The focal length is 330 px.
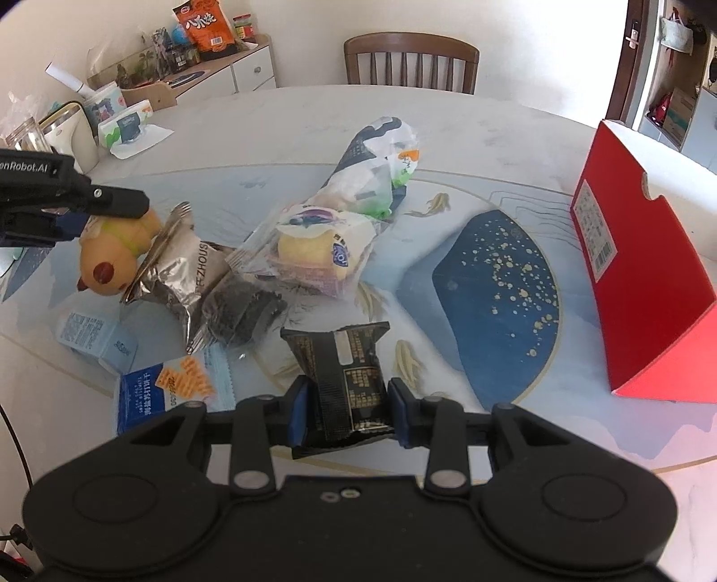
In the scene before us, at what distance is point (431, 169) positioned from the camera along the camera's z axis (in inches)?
12.85

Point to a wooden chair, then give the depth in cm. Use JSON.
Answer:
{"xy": [410, 63], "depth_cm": 91.8}

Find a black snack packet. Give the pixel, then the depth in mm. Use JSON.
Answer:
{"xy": [347, 381], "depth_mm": 128}

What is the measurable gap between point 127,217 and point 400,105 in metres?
0.43

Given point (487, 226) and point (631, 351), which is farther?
point (487, 226)

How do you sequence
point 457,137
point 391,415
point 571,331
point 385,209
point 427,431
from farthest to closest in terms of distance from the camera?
1. point 457,137
2. point 385,209
3. point 571,331
4. point 391,415
5. point 427,431

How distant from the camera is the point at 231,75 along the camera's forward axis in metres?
0.78

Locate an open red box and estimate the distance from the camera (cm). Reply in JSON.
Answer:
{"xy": [637, 287], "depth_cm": 15.9}

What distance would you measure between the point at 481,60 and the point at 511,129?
77.7 centimetres

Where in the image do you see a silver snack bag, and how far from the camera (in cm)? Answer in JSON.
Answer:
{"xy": [193, 273], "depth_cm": 18.5}

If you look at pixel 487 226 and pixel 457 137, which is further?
pixel 457 137

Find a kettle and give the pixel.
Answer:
(67, 134)

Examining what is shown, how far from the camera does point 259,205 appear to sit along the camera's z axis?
30.7 centimetres

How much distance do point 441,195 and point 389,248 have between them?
9.1cm

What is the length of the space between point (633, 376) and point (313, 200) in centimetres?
26.1

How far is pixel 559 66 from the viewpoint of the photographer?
0.76 metres

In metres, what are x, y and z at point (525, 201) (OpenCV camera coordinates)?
(0.175, -0.106, 0.292)

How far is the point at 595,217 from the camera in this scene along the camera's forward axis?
0.22m

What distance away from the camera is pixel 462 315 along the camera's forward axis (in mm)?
220

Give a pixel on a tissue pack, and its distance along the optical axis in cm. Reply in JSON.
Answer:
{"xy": [128, 128], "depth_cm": 44.0}

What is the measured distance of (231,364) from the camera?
209 mm

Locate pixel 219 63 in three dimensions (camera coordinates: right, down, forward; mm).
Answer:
(-393, -728, 746)

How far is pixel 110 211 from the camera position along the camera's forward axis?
6.05 inches
